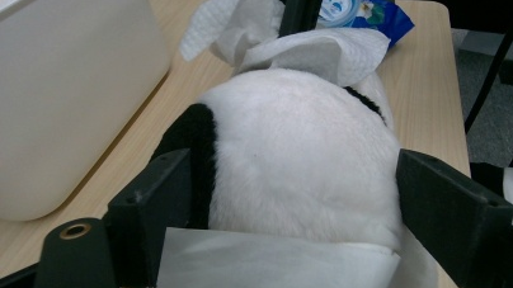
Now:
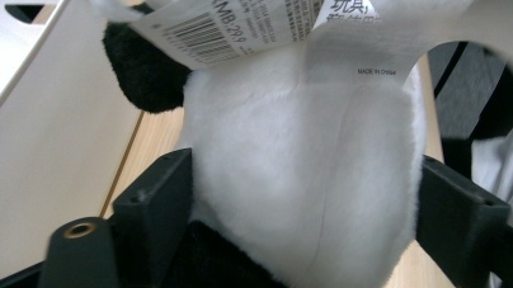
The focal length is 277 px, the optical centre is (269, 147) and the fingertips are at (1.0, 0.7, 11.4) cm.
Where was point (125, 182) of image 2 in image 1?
[134, 133]
